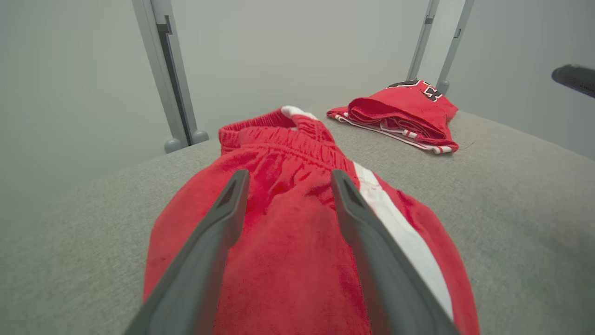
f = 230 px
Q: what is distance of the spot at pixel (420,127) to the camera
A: 30.5 centimetres
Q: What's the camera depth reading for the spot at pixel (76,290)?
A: 13.6 centimetres
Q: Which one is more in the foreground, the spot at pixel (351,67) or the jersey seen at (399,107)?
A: the jersey seen at (399,107)
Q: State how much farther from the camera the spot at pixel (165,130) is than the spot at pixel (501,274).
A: 36.9 centimetres
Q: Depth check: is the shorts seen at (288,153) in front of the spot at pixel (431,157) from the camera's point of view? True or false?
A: true
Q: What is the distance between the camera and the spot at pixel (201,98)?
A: 54.9 centimetres
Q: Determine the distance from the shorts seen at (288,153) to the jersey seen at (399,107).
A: 23.5 centimetres
